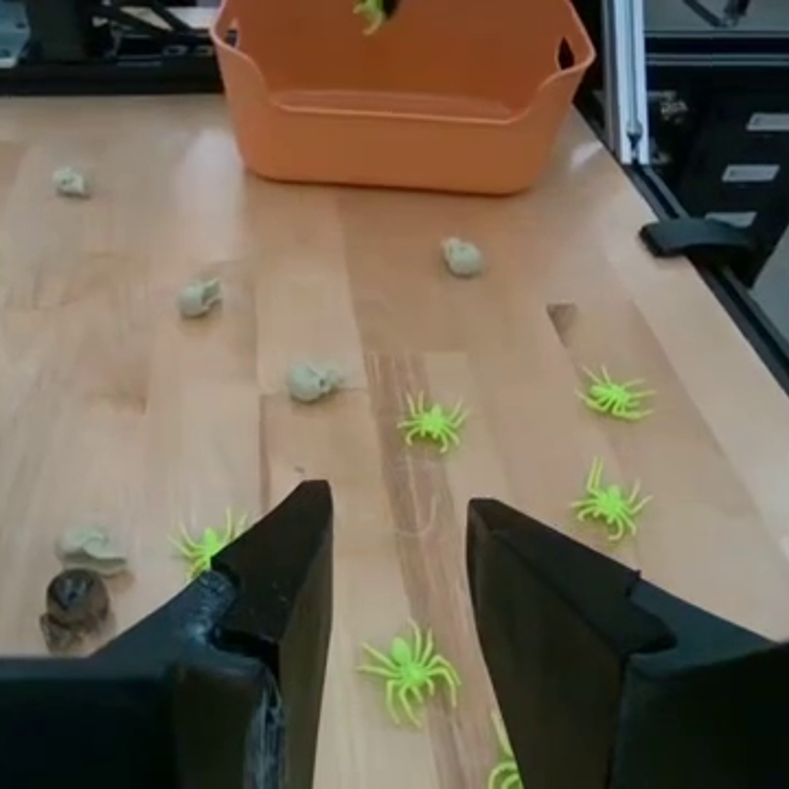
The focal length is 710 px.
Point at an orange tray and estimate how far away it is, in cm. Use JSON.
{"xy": [417, 123], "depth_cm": 38.7}
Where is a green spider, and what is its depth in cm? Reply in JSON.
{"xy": [410, 667], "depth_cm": 22.0}
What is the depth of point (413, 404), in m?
0.30
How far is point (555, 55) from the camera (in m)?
0.43
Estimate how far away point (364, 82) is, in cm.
49.3
